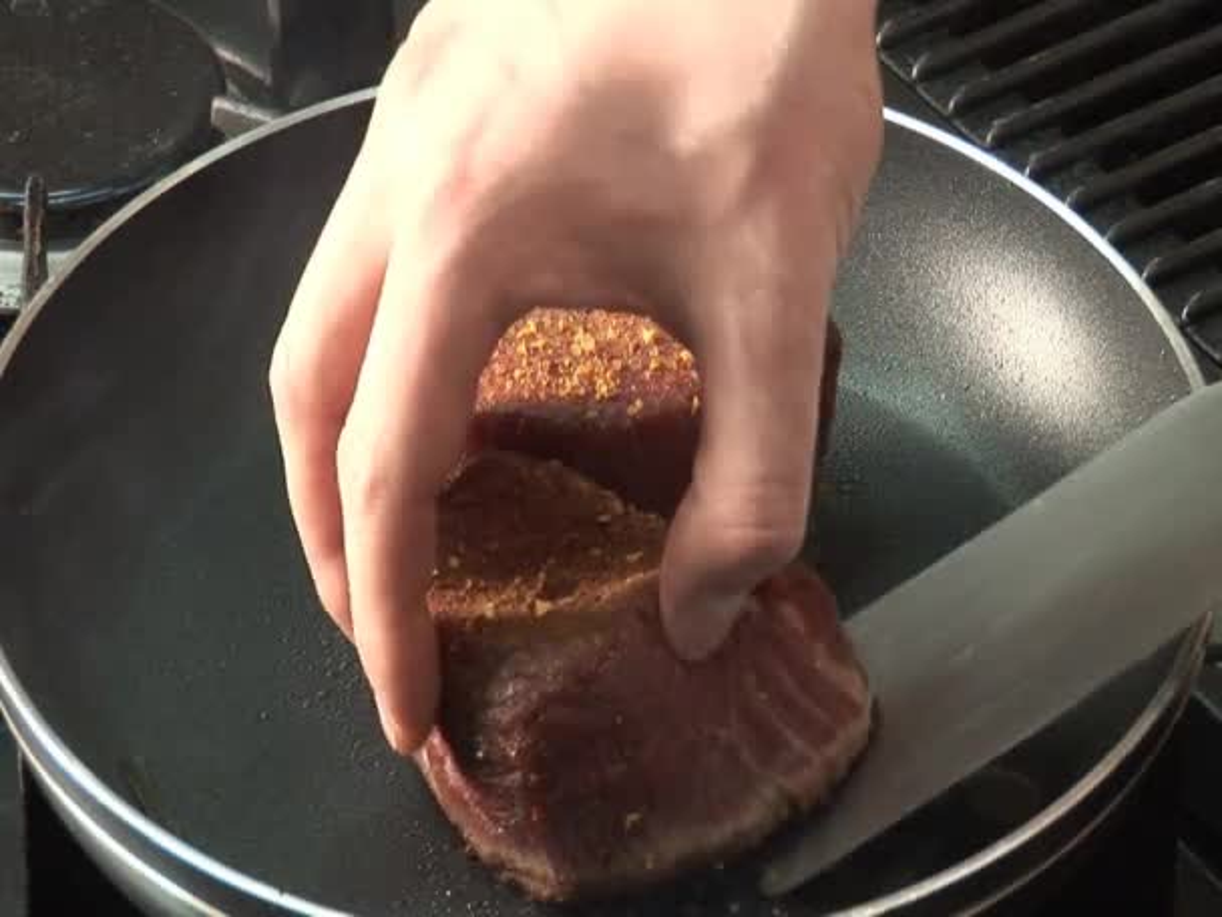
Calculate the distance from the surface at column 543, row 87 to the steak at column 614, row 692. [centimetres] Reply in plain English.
The distance of the surface at column 543, row 87 from the steak at column 614, row 692 is about 13.3 centimeters.
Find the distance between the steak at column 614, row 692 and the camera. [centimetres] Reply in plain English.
The steak at column 614, row 692 has a depth from the camera of 59.7 centimeters.
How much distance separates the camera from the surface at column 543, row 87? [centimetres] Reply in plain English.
The depth at the surface at column 543, row 87 is 53.5 centimeters.
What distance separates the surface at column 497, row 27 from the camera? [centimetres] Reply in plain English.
The depth at the surface at column 497, row 27 is 55.2 centimeters.
